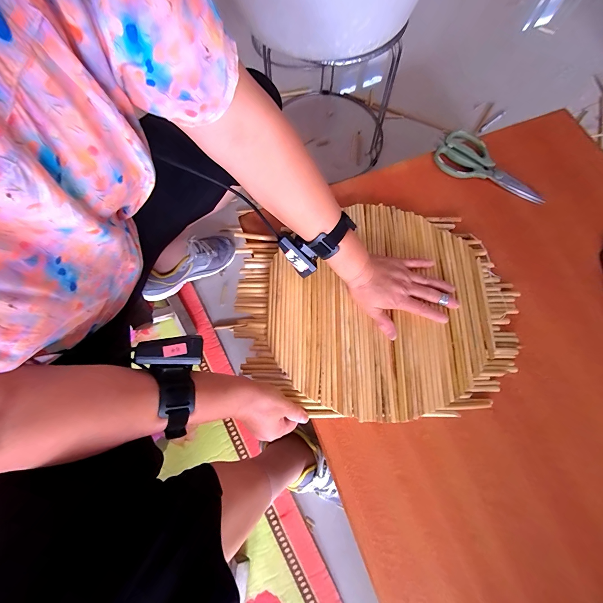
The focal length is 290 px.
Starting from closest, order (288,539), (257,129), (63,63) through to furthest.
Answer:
(63,63) < (257,129) < (288,539)

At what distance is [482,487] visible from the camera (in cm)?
39.4

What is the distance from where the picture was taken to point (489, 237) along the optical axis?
506mm

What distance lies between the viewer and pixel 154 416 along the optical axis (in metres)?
0.290

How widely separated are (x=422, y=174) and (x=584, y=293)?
13.43 inches

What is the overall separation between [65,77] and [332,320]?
1.205 feet

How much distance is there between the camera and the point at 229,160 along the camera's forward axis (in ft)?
0.989

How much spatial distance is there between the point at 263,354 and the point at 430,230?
0.351 meters

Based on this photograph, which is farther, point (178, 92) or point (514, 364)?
point (514, 364)

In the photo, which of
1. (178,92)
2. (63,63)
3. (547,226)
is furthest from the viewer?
(547,226)

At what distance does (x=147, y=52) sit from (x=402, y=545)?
1.870 ft

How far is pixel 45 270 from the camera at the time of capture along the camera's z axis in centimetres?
21.7

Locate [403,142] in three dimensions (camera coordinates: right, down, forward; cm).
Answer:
(33.3, -51.9, 94.0)

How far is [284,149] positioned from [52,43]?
183mm

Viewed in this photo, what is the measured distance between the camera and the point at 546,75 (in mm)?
1161

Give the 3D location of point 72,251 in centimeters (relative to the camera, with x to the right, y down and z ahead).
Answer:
(-19.1, -4.2, 24.0)

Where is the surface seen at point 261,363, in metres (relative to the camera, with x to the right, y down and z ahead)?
(-0.061, 0.093, 0.434)

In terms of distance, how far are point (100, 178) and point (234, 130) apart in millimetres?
121

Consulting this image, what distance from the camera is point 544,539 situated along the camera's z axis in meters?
0.376

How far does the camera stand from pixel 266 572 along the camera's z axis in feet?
1.807

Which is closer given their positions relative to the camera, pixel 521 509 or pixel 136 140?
pixel 136 140

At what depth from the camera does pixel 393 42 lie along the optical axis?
54.4 centimetres

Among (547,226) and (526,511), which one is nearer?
(526,511)
